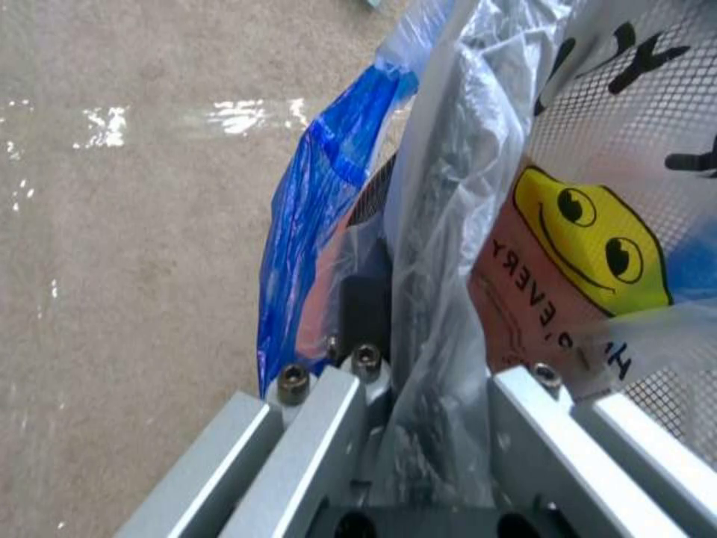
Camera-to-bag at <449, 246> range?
about 0.093 m
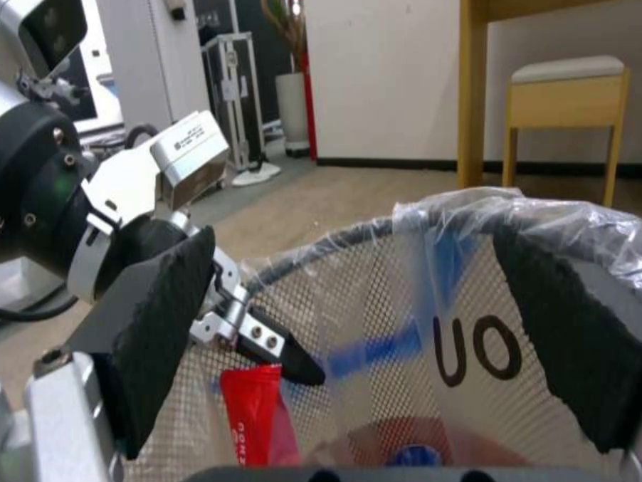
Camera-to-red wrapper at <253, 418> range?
about 0.200 m
